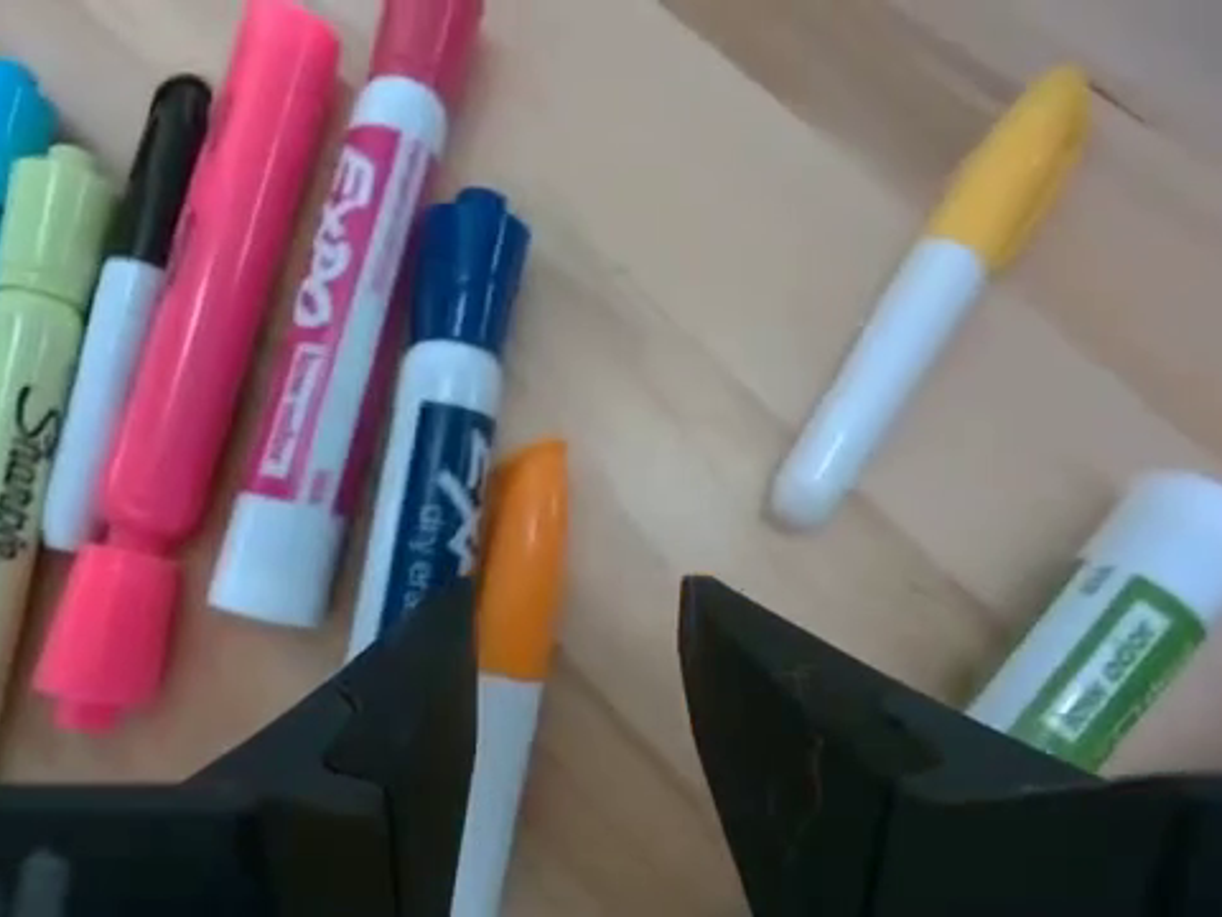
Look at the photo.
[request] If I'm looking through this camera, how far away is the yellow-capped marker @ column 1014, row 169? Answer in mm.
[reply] 136 millimetres
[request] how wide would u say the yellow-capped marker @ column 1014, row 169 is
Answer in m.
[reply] 0.013 metres
